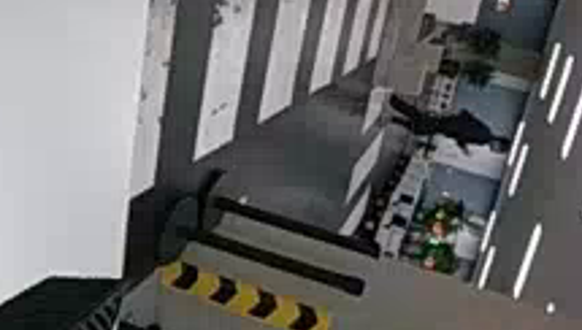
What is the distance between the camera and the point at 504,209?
40.418 feet

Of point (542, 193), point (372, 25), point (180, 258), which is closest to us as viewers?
point (180, 258)

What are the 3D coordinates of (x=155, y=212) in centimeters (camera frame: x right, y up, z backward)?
(-55.4, -19.2, -250.6)

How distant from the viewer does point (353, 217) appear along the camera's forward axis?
855.8cm

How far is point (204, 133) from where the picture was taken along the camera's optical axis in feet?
8.879

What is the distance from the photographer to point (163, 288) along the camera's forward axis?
2776 mm

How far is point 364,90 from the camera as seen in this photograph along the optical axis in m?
6.287

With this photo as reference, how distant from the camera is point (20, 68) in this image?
475 mm

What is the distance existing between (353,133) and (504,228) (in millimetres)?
6477

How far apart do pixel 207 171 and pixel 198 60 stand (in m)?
0.643

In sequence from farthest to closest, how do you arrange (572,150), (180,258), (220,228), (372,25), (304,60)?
(572,150) > (372,25) > (304,60) > (220,228) > (180,258)

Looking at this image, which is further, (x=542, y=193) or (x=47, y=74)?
(x=542, y=193)

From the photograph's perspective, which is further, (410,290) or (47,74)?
(410,290)

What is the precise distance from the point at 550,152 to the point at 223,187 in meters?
7.576

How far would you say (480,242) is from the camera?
13.675 metres

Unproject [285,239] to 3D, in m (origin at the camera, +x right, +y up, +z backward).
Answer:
(-0.022, -0.410, -3.329)

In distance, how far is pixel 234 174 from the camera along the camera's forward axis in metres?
3.253

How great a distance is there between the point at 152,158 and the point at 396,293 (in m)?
1.379

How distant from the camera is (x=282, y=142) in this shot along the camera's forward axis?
3.964 metres

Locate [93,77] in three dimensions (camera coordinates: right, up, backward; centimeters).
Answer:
(-18.4, 8.4, -56.3)

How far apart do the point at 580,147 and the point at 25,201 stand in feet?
26.014

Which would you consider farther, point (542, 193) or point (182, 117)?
point (542, 193)

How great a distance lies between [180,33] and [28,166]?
179.4 centimetres
